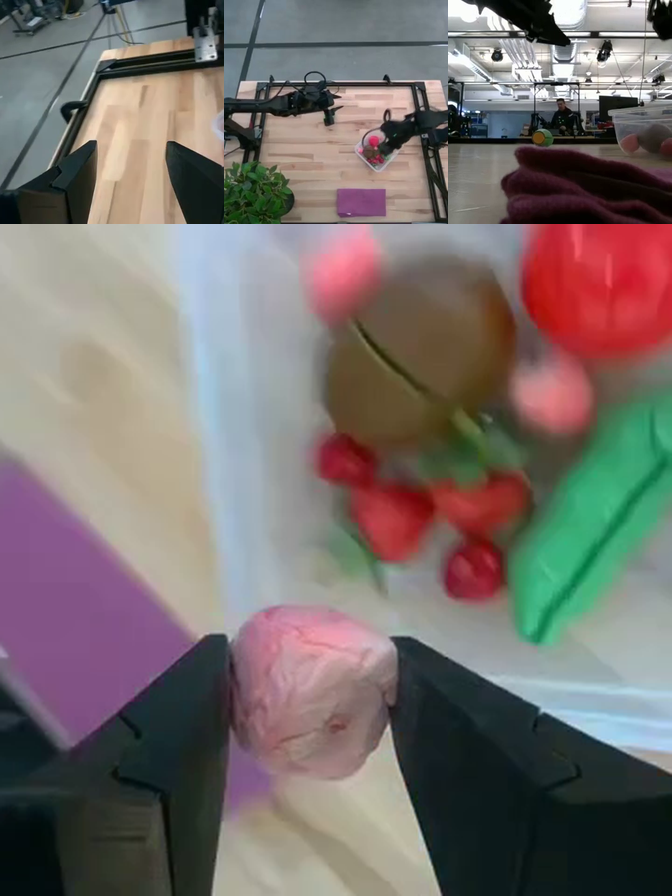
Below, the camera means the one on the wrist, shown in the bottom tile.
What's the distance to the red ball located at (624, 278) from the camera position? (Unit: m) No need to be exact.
0.16 m
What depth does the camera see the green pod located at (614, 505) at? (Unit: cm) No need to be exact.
19 cm
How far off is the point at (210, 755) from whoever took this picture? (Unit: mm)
76 mm
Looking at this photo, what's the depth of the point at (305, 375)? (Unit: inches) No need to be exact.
10 in
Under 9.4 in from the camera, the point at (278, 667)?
yes
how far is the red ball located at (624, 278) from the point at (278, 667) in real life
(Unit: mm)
138 mm
